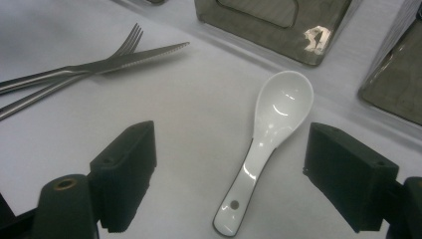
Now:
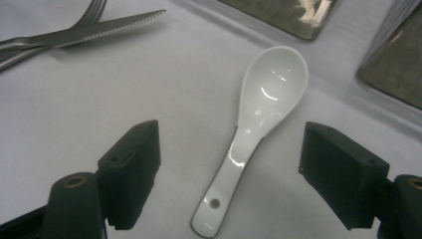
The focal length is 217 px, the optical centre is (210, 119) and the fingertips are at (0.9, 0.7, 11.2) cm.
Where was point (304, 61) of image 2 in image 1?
[309, 83]
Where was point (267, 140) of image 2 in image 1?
[279, 151]
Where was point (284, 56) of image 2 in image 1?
[292, 79]
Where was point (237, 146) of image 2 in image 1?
[253, 156]
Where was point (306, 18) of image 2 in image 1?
[310, 47]
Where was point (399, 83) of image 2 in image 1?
[397, 101]
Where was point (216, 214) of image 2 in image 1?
[236, 214]
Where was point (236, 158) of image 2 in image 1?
[252, 166]
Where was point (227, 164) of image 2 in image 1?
[244, 171]
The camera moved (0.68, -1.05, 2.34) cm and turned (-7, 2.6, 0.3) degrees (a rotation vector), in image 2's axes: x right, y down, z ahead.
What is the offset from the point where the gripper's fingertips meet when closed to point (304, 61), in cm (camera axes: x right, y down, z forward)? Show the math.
Same point in image 1: (309, 83)
Lens distortion: small
Corrected for the turn = (309, 83) rotated by (7, -2.6, -0.3) degrees = (300, 56)
Disparity in y = 56 - 61 = -5 px, too small to triangulate
Depth by eye ≈ 14.9 cm
Right of the camera = (x - centre x) · depth / focal length = (304 - 210) · 14.9 / 217 = 6.5 cm
Down from the camera = (y - centre y) · depth / focal length = (61 - 119) · 14.9 / 217 = -4.0 cm
Offset = (right, down, depth) - fingertips = (6.5, -4.0, 14.9) - (0.9, 0.7, 11.2) = (5.6, -4.7, 3.7) cm
Between the fingers? no
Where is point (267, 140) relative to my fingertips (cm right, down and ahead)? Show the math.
Same point in image 1: (279, 151)
Lens distortion: small
Corrected for the turn = (279, 151) rotated by (7, -2.6, -0.3) degrees = (268, 124)
Disparity in y = 124 - 140 = -16 px
Pixels from centre = 124 - 119 = 5 px
Depth = (focal length · move down - pixels from centre · move ahead) / disparity = (217 · (-1.05) - 5 · 2.34) / (-16) = (-227.85 - 11.7) / (-16) = -239.55 / (-16) = 15.0 cm
Right of the camera = (x - centre x) · depth / focal length = (267 - 210) · 15.0 / 217 = 3.9 cm
Down from the camera = (y - centre y) · depth / focal length = (140 - 119) · 15.0 / 217 = 1.5 cm
Offset = (right, down, depth) - fingertips = (3.9, 1.5, 15.0) - (0.9, 0.7, 11.2) = (3.0, 0.8, 3.8) cm
Between the fingers? no
